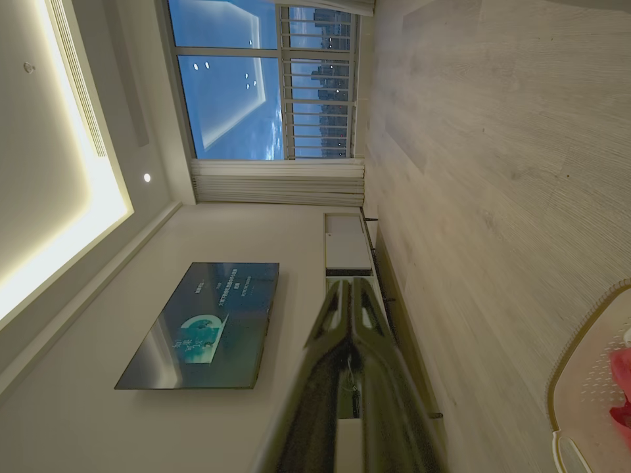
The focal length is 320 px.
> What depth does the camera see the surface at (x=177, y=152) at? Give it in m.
4.21
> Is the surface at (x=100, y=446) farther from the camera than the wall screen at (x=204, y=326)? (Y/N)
N
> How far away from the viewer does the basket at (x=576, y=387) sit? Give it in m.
0.45
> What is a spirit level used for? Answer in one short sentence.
It checks whether a surface is level or upright.
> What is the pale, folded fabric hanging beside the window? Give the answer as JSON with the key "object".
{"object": "curtain"}
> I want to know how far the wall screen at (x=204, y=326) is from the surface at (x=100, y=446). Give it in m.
0.77
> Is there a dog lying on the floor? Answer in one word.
No
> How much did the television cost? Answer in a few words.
Can't tell from the photo.
